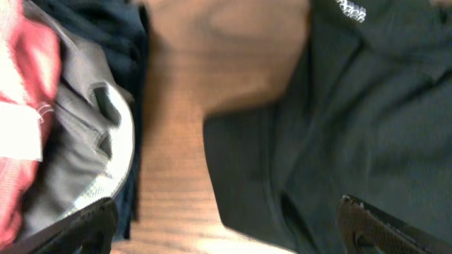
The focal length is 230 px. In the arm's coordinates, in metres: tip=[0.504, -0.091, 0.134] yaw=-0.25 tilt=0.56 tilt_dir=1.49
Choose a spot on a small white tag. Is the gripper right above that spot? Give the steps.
Small white tag: at (21, 145)
Where the gripper would land: (240, 172)
Error right in the image ≈ -0.135 m
Error up in the image ≈ 0.025 m
Image right, in the arm's axes = (cos(yaw), sin(yaw)) = (cos(-0.25), sin(-0.25)) = (0.969, -0.247)
Image up, in the arm's axes = (-sin(yaw), cos(yaw)) = (0.247, 0.969)
Move = error right * image right + error up * image up = -0.135 * (0.969, -0.247) + 0.025 * (0.247, 0.969) = (-0.125, 0.058) m
Goal = tip + move = (0.504, -0.091) + (-0.125, 0.058) = (0.379, -0.033) m
Length of the move = sqrt((-0.125)^2 + 0.058^2) = 0.138 m
Lined up (within 0.02 m)? 0.138 >= 0.02, so no
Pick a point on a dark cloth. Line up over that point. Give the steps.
Dark cloth: at (109, 21)
Where the gripper would land: (240, 172)
Error right in the image ≈ -0.133 m
Error up in the image ≈ 0.152 m
Image right, in the arm's axes = (cos(yaw), sin(yaw)) = (cos(-0.25), sin(-0.25)) = (0.969, -0.247)
Image up, in the arm's axes = (-sin(yaw), cos(yaw)) = (0.247, 0.969)
Move = error right * image right + error up * image up = -0.133 * (0.969, -0.247) + 0.152 * (0.247, 0.969) = (-0.091, 0.180) m
Goal = tip + move = (0.504, -0.091) + (-0.091, 0.180) = (0.413, 0.089) m
Length of the move = sqrt((-0.091)^2 + 0.180^2) = 0.202 m
Lined up before moving (within 0.02 m)? 0.202 >= 0.02, so no
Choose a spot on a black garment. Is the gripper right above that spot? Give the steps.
Black garment: at (352, 137)
Where the gripper would land: (240, 172)
Error right in the image ≈ 0.109 m
Error up in the image ≈ 0.037 m
Image right, in the arm's axes = (cos(yaw), sin(yaw)) = (cos(-0.25), sin(-0.25)) = (0.969, -0.247)
Image up, in the arm's axes = (-sin(yaw), cos(yaw)) = (0.247, 0.969)
Move = error right * image right + error up * image up = 0.109 * (0.969, -0.247) + 0.037 * (0.247, 0.969) = (0.115, 0.009) m
Goal = tip + move = (0.504, -0.091) + (0.115, 0.009) = (0.619, -0.082) m
Length of the move = sqrt(0.115^2 + 0.009^2) = 0.115 m
Lined up (within 0.02 m)? 0.115 >= 0.02, so no
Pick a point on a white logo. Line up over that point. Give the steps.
White logo: at (354, 11)
Where the gripper would land: (240, 172)
Error right in the image ≈ 0.114 m
Error up in the image ≈ 0.164 m
Image right, in the arm's axes = (cos(yaw), sin(yaw)) = (cos(-0.25), sin(-0.25)) = (0.969, -0.247)
Image up, in the arm's axes = (-sin(yaw), cos(yaw)) = (0.247, 0.969)
Move = error right * image right + error up * image up = 0.114 * (0.969, -0.247) + 0.164 * (0.247, 0.969) = (0.151, 0.131) m
Goal = tip + move = (0.504, -0.091) + (0.151, 0.131) = (0.655, 0.040) m
Length of the move = sqrt(0.151^2 + 0.131^2) = 0.200 m
Lined up before moving (within 0.02 m)? 0.200 >= 0.02, so no
